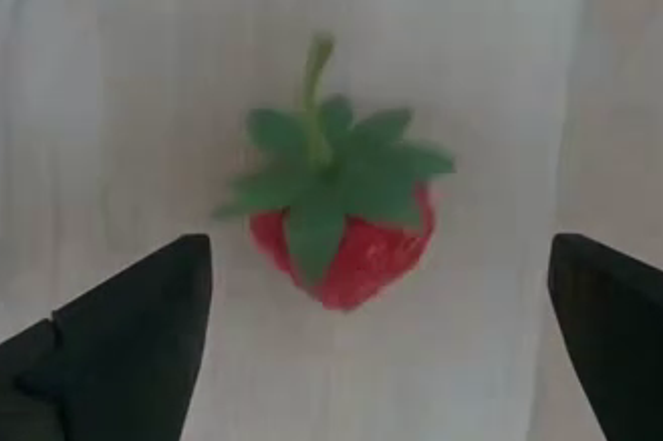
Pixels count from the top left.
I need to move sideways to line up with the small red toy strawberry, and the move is 0.9 cm left.
